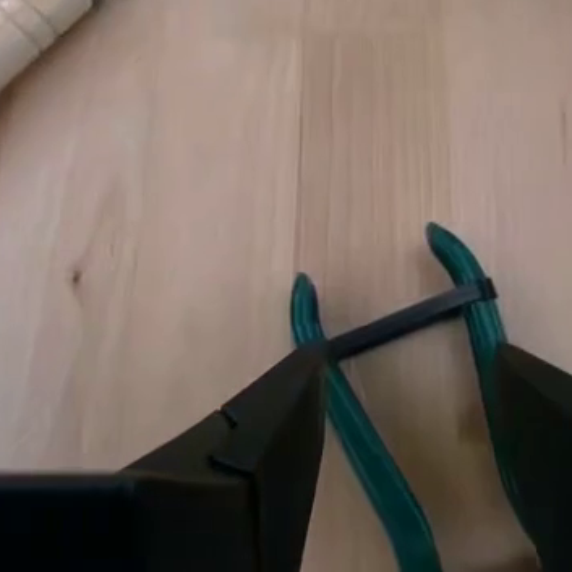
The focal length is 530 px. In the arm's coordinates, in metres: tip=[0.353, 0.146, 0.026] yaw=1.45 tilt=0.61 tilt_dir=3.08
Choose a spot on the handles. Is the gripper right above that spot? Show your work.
Handles: at (354, 426)
Going straight down, the gripper lands at: (410, 377)
Offset right in the picture ≈ -0.015 m
Offset up in the picture ≈ -0.013 m
Picture right, in the arm's axes = (cos(yaw), sin(yaw)) = (cos(1.45), sin(1.45)) = (0.121, 0.993)
Picture up, in the arm's axes = (-sin(yaw), cos(yaw)) = (-0.993, 0.121)
Move = offset right × picture right + offset up × picture up = -0.015 × (0.121, 0.993) + (-0.013) × (-0.993, 0.121) = (0.011, -0.016) m
Target = tip + move = (0.353, 0.146) + (0.011, -0.016) = (0.364, 0.130) m
Distance to move = √(0.011² + (-0.016)²) = 0.019 m
Lined up (within 0.02 m)? 0.019 < 0.02, so yes
